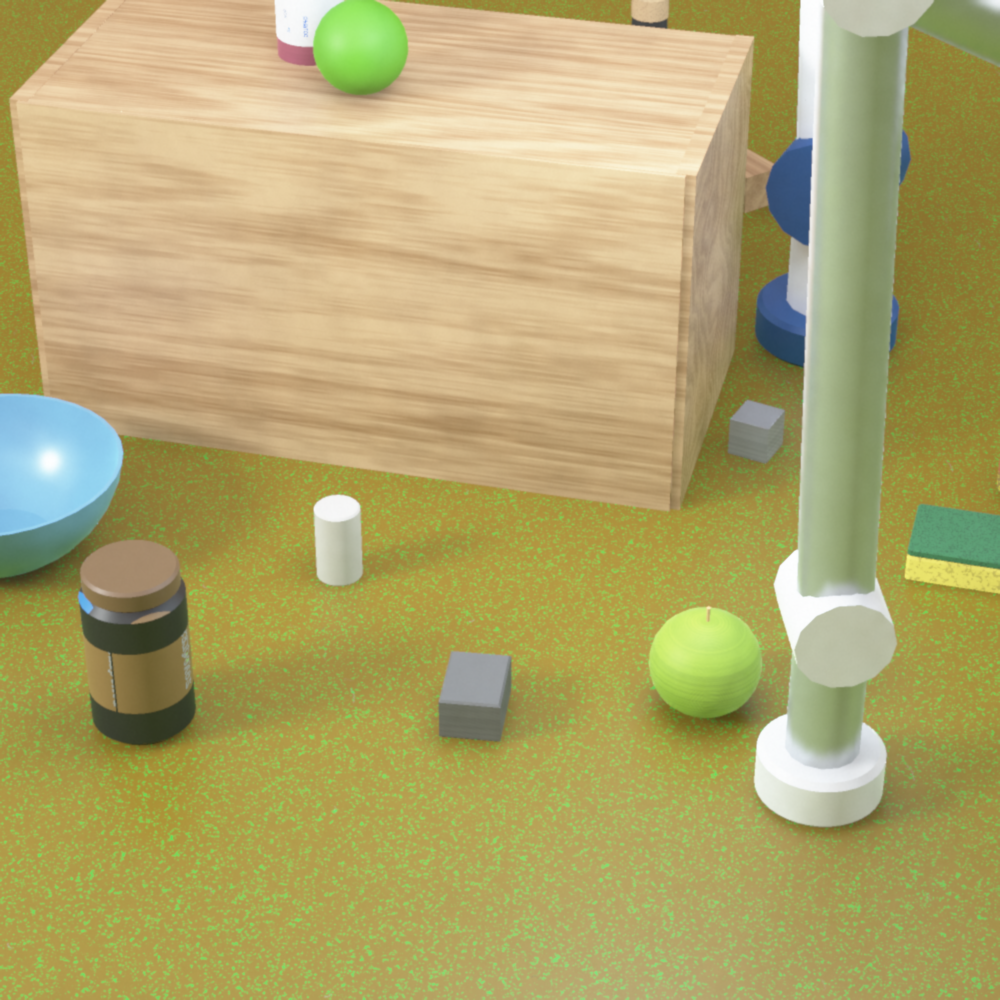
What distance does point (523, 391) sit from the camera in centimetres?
177.1

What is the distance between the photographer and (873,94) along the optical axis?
1.256 m

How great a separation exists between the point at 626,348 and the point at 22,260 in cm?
63.1

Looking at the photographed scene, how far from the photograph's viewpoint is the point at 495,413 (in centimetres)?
178.7

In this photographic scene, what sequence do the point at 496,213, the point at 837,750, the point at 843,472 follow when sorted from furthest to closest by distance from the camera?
the point at 496,213 > the point at 837,750 > the point at 843,472

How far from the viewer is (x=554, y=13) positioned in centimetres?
255.8

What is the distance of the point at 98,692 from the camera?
61.25 inches

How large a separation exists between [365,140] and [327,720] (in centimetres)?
39.9

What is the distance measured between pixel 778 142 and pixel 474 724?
0.915 m

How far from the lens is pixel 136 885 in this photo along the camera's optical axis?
57.75 inches

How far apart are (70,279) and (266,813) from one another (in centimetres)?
49.0

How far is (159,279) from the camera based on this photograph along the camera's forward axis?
1796mm

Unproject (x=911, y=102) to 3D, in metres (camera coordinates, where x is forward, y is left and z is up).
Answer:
(2.379, -0.393, 0.380)

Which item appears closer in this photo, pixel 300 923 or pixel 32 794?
pixel 300 923

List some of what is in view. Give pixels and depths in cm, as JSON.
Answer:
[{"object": "jar", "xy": [137, 642], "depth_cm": 152.3}, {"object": "ball", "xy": [360, 46], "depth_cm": 171.0}]

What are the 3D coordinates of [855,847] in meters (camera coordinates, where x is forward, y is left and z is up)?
(1.496, -0.214, -0.209)

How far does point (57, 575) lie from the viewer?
5.672ft

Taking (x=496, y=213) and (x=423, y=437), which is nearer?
(x=496, y=213)
